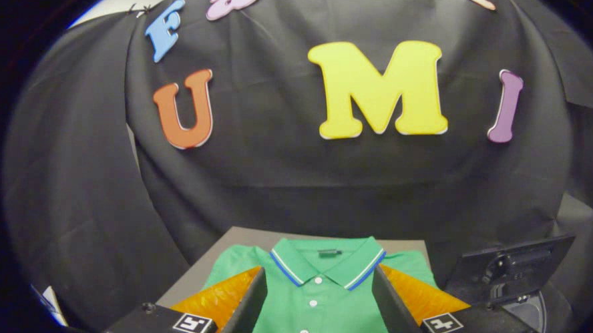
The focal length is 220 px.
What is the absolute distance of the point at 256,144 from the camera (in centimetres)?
66.7

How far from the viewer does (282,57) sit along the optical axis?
555 mm

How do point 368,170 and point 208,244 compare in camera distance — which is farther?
point 208,244

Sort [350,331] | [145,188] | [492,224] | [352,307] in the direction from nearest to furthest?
[350,331]
[352,307]
[492,224]
[145,188]

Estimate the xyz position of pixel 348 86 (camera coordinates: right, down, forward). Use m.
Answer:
(0.131, -0.250, 0.528)

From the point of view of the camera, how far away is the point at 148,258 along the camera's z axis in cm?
72.3

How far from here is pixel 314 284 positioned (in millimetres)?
215

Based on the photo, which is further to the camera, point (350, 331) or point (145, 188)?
point (145, 188)

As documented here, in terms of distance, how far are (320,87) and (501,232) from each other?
36.98 inches

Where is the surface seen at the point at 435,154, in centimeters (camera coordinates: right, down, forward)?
(40.4, -5.0, 53.6)

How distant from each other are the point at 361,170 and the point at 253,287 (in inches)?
21.77

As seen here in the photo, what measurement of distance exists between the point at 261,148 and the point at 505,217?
972 mm

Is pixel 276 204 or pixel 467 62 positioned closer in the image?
pixel 467 62

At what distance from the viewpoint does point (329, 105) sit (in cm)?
56.1

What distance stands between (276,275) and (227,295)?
162mm

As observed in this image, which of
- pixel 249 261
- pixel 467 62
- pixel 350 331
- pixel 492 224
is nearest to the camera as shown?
pixel 350 331

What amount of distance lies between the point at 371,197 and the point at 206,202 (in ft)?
2.06

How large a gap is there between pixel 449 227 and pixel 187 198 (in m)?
1.04

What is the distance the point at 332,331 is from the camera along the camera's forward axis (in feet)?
0.48

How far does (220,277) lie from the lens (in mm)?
233

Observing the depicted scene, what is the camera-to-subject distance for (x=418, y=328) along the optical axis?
0.167 ft

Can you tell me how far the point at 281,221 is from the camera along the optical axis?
2.401ft

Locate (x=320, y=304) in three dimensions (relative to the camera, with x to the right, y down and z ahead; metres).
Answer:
(0.021, 0.170, 0.185)
